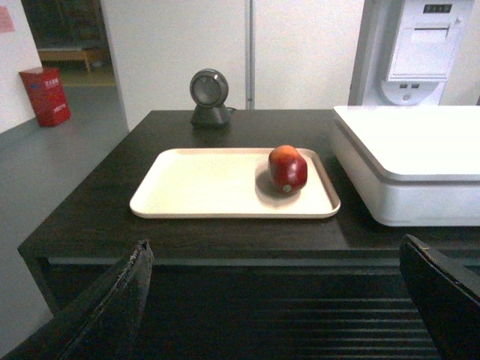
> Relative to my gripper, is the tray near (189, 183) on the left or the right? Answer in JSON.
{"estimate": "left"}
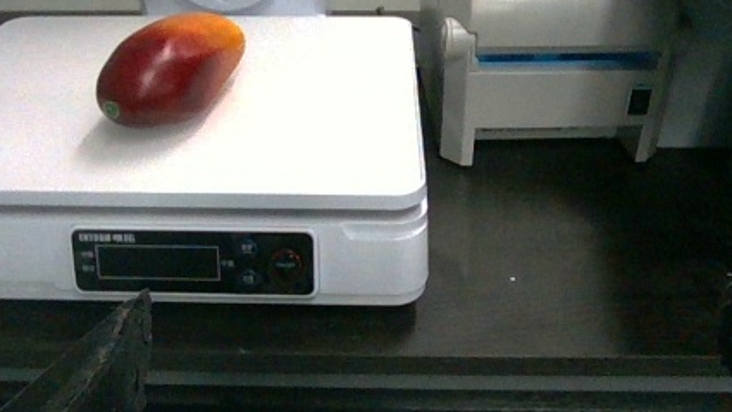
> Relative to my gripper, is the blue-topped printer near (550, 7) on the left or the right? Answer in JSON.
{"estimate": "right"}
